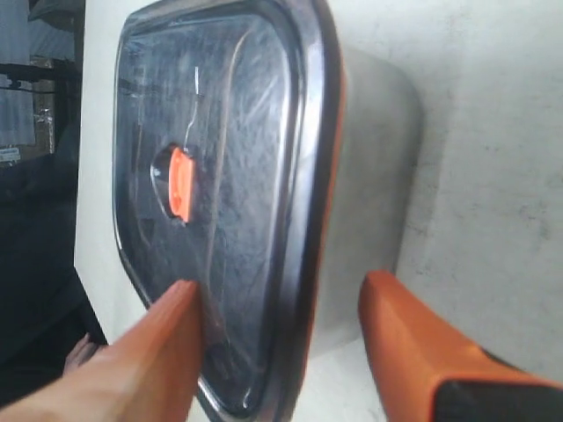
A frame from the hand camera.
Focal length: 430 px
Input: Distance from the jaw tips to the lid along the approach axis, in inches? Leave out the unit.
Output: 2.1
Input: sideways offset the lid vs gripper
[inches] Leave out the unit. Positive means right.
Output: -0.8
